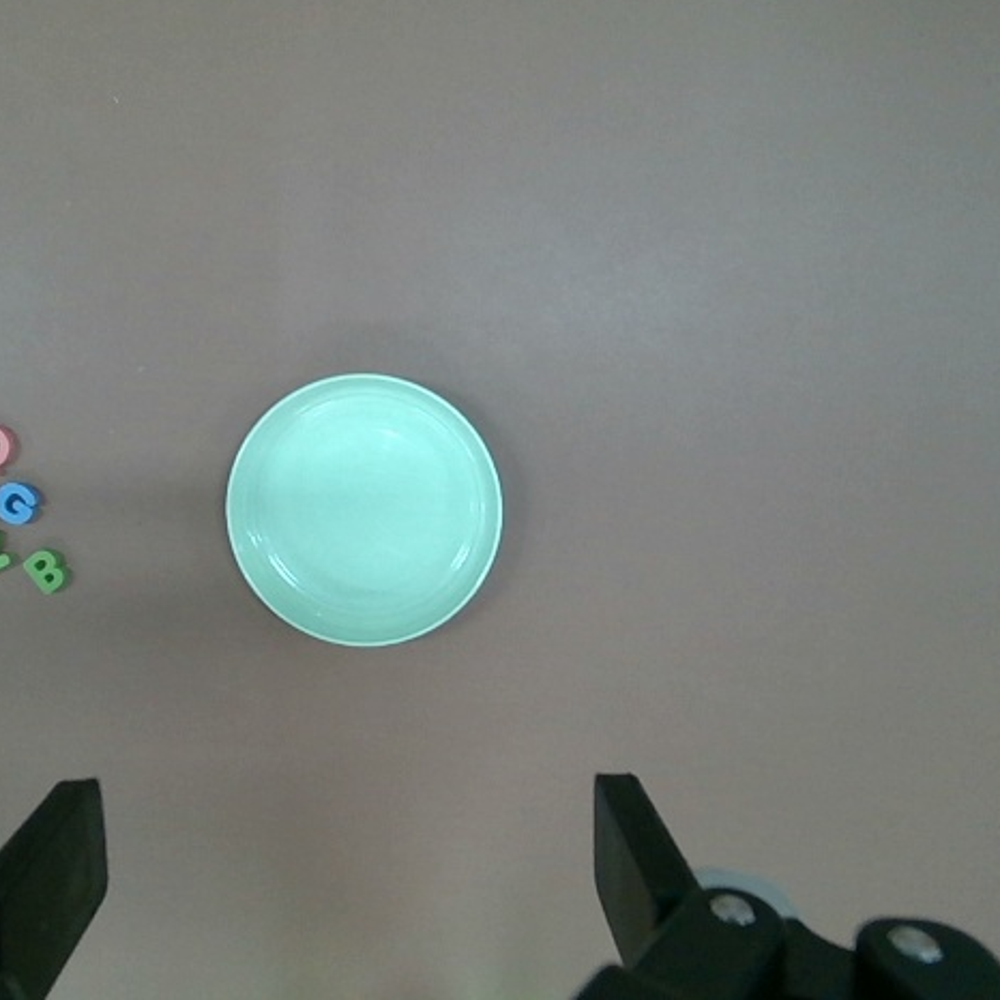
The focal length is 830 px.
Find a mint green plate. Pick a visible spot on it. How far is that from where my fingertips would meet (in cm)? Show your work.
Where the fingertips would meet: pixel (349, 790), depth ≈ 16.4 cm
Mint green plate: pixel (361, 509), depth ≈ 61.6 cm
Ahead = object depth - fingertip depth = 61.6 - 16.4 = 45.2 cm
Right of the fingertips ≈ -2.1 cm
Down from the fingertips ≈ -4.4 cm
Straight-line distance = √(ahead² + right² + down²) = √(45.2² + (-2.1)² + (-4.4)²) = 45.5 cm
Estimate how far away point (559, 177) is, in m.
0.58
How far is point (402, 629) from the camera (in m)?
0.61
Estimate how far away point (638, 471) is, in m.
0.61
